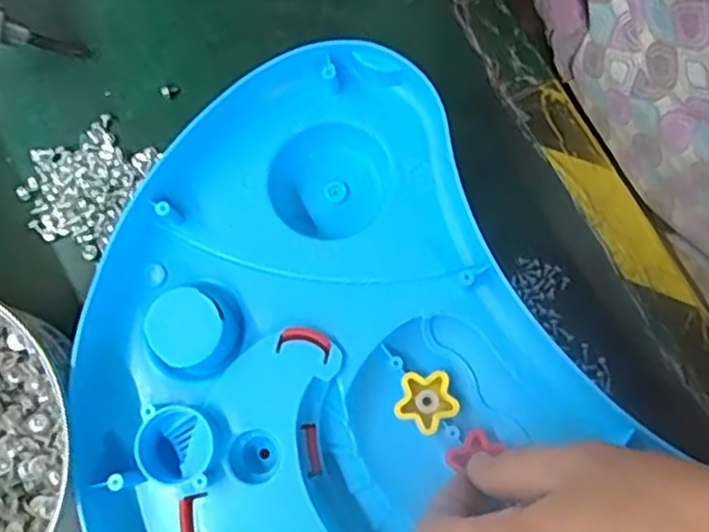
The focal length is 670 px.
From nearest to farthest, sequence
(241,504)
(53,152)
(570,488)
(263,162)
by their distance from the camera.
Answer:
(570,488)
(241,504)
(263,162)
(53,152)

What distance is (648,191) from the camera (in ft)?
1.02

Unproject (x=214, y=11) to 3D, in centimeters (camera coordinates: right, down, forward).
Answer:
(-7.5, -13.5, 36.3)

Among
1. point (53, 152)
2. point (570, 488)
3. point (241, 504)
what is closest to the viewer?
point (570, 488)

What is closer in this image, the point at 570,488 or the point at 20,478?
the point at 570,488

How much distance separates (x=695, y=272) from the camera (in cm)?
32.5

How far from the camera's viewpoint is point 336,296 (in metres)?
0.29

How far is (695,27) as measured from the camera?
0.21 meters

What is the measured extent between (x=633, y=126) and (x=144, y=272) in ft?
0.73

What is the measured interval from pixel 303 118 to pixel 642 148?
0.498 feet

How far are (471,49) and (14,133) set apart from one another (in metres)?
0.24

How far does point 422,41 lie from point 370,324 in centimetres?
16.1

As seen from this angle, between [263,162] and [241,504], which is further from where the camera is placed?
[263,162]

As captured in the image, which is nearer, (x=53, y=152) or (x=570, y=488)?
(x=570, y=488)

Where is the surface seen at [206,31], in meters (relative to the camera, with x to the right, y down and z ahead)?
(-0.078, -0.124, 0.360)

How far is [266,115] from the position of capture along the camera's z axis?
30.2 cm

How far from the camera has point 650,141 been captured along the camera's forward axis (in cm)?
28.2

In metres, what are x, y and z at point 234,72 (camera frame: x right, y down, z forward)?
(-0.063, -0.101, 0.356)

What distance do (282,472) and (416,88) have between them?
6.83 inches

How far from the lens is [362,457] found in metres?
0.28

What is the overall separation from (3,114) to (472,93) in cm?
24.0

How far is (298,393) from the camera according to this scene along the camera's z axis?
0.28 m

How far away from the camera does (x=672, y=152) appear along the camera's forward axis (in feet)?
0.89
